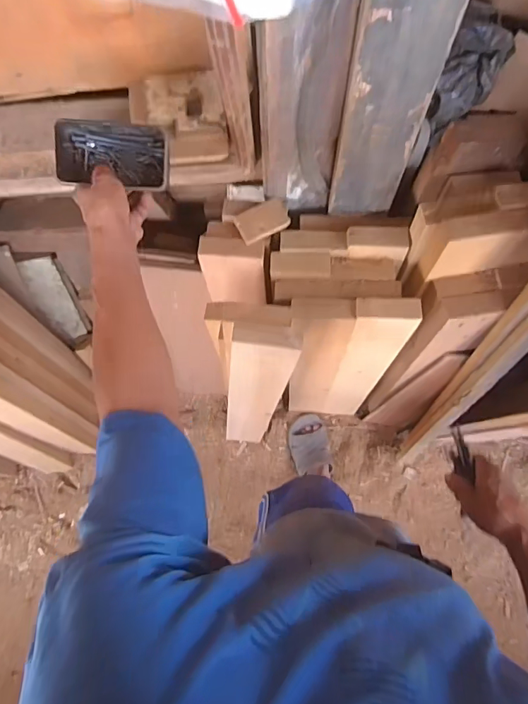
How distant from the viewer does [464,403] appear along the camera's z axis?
0.950 m

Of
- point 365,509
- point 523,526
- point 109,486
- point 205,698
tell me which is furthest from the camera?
point 365,509

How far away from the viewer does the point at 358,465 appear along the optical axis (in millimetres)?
1386

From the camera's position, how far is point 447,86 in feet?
1.850

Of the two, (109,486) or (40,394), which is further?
(40,394)

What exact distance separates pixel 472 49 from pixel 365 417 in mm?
996

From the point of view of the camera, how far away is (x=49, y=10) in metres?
0.572

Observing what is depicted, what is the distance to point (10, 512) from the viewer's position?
4.557 ft

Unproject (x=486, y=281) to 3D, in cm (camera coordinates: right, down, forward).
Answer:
(34.4, -10.8, 70.3)

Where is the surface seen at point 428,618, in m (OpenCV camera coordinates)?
(0.131, 0.213, 0.362)

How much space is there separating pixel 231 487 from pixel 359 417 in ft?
1.446

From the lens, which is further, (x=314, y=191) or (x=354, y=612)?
(x=314, y=191)

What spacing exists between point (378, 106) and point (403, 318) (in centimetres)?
29.4

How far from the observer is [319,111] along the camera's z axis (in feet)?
1.861

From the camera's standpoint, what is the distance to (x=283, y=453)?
1.389 m

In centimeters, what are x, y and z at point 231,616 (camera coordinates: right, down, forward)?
(-1.9, 15.5, 26.6)

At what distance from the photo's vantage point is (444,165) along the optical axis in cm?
64.3

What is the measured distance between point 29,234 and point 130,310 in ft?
2.214

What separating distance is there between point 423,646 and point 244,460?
3.549 ft

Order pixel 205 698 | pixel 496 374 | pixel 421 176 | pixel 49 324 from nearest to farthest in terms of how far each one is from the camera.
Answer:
pixel 205 698, pixel 421 176, pixel 496 374, pixel 49 324

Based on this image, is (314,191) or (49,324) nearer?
(314,191)

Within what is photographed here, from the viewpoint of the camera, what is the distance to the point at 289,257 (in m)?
0.723

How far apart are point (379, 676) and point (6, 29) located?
2.656 feet
